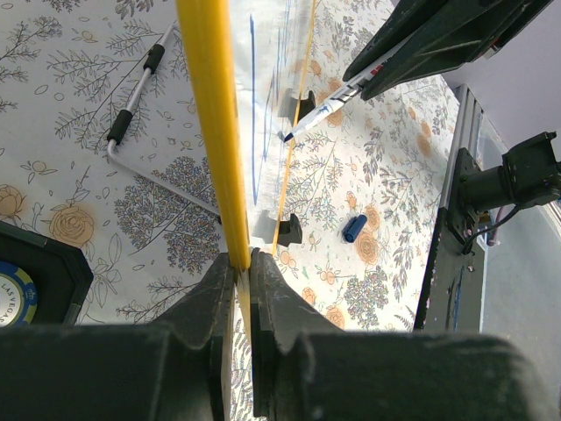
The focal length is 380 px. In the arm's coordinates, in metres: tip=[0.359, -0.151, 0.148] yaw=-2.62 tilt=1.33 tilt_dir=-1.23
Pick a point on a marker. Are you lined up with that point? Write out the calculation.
Marker: pixel (352, 87)
Spot straight below the gripper: (131, 306)
Error right in the picture ≈ 0.078 m
Error up in the picture ≈ 0.125 m
Picture right, in the arm's axes = (cos(yaw), sin(yaw)) = (cos(-2.62), sin(-2.62)) = (-0.867, -0.498)
Picture up, in the arm's axes = (-sin(yaw), cos(yaw)) = (0.498, -0.867)
Move = error right × picture right + error up × picture up = 0.078 × (-0.867, -0.498) + 0.125 × (0.498, -0.867) = (-0.005, -0.147) m
New position = tip + move = (0.359, -0.151) + (-0.005, -0.147) = (0.354, -0.298) m
Distance to move = √((-0.005)² + (-0.147)²) = 0.147 m
Lined up (within 0.02 m)? 0.147 ≥ 0.02, so no
